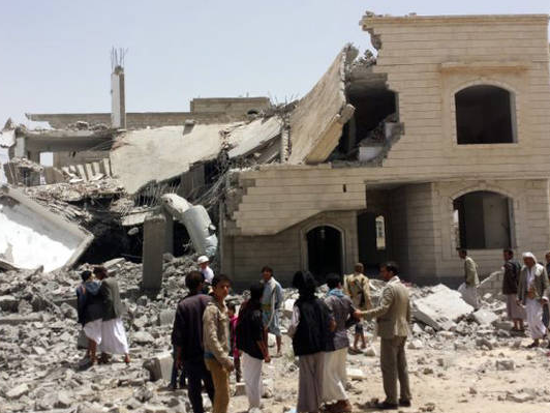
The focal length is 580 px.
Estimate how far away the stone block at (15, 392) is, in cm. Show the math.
Edges: (6, 397), (28, 385)
Actual span ≈ 30.9 cm
Span in pixels = sqrt((28 - 6)^2 + (397 - 385)^2) = 25 px
Distance = focal length * actual span / span in pixels = 580 * 30.9 / 25 = 716.9 cm
